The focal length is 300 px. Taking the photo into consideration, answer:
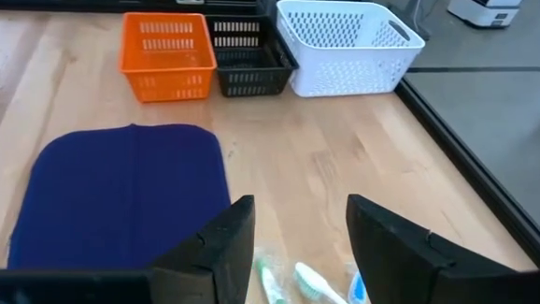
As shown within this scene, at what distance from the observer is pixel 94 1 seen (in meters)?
0.524

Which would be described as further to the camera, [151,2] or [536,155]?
[536,155]

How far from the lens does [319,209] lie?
1.038ft

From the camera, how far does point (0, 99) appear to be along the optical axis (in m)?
0.363

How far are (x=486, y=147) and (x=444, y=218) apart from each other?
184.3 centimetres

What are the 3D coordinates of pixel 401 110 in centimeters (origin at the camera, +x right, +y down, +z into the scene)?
(19.9, -6.2, 45.6)

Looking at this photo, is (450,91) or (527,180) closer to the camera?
(527,180)

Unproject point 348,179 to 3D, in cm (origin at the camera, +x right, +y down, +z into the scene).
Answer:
(9.2, 3.2, 35.0)

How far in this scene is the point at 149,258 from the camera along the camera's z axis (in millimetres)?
257

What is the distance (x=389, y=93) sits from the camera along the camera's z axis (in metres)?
0.483

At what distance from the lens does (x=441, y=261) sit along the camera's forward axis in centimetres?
6.0

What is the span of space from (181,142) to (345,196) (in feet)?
0.644

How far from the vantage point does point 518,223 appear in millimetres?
321

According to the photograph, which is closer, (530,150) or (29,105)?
(29,105)

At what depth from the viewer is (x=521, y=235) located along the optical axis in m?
0.317

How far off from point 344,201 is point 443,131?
195mm

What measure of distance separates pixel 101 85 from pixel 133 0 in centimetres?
23.0

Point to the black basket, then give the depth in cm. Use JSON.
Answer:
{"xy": [246, 54], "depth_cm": 50.8}
